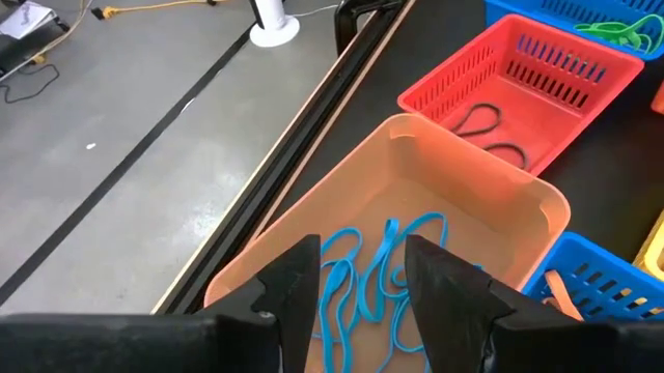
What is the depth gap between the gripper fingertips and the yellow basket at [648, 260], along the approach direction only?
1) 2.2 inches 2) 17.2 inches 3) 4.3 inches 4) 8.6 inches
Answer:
1
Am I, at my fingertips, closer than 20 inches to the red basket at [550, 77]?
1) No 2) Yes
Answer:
2
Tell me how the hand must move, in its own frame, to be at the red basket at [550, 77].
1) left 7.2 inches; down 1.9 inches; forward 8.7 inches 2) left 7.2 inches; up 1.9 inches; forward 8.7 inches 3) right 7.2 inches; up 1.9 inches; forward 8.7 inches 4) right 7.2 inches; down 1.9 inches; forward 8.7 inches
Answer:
3
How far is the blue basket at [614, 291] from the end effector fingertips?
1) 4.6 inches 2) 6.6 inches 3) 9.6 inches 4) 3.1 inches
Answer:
2
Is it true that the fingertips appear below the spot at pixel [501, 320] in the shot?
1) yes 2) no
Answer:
2
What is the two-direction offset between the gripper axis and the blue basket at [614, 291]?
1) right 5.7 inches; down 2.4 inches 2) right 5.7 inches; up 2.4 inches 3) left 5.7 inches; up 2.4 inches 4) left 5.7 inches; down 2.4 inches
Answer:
1
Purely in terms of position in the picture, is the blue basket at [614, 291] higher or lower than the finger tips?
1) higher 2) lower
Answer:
2
